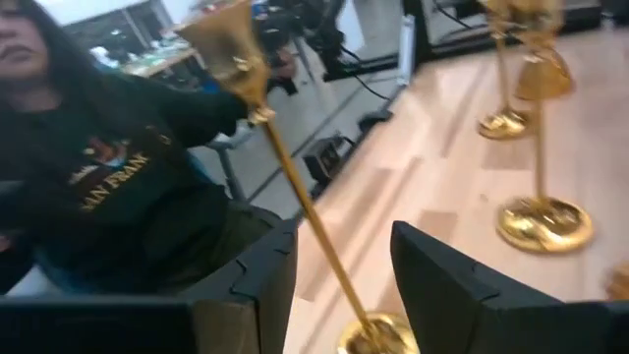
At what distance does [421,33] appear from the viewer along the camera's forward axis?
0.689 meters

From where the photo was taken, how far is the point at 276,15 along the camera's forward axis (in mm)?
719

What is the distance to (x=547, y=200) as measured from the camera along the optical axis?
273 mm

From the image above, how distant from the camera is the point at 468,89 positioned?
53.3 centimetres

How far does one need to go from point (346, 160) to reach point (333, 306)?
9.95 inches

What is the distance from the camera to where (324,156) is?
17.21 inches

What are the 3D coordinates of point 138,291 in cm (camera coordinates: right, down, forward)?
(-31.7, 20.0, 56.3)

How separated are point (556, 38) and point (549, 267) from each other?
0.524m

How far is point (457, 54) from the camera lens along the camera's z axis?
0.681 m

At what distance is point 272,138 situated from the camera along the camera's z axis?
132mm

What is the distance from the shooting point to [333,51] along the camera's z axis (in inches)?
32.89

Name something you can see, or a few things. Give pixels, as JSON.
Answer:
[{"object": "dark shirt", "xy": [118, 197]}]

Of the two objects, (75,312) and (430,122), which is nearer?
(75,312)

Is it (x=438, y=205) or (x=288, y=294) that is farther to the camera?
(x=438, y=205)

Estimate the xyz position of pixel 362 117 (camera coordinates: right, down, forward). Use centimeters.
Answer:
(8.5, -11.3, 58.3)

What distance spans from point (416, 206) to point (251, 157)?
2.495 metres

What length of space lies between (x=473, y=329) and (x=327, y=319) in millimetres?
236

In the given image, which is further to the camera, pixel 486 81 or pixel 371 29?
pixel 371 29
